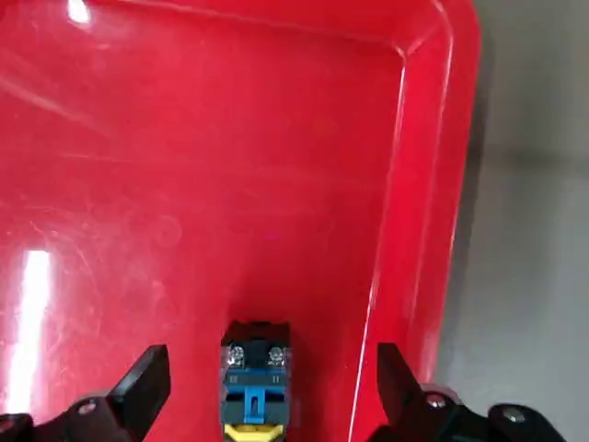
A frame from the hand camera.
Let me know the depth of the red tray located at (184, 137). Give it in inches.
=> 7.1 in
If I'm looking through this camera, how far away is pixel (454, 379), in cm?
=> 18.7 cm
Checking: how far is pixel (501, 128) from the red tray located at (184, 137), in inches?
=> 6.6 in
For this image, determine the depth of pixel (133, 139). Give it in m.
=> 0.178 m
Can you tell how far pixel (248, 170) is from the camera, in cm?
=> 18.1 cm
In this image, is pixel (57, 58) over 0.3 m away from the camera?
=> no
